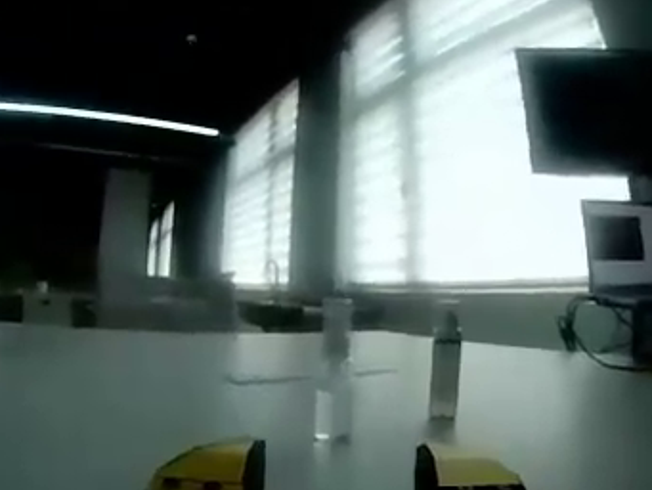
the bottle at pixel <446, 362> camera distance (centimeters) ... 38
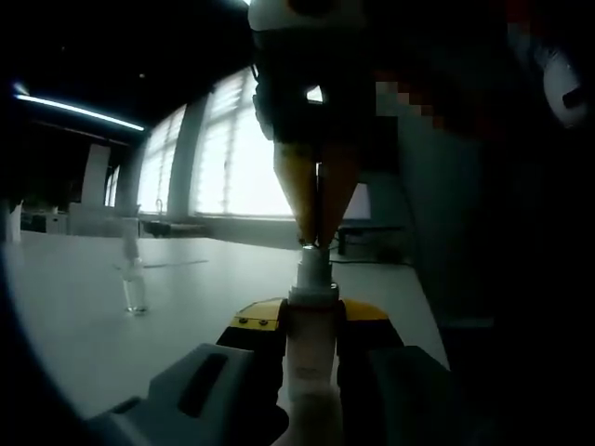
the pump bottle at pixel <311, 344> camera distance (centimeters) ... 9
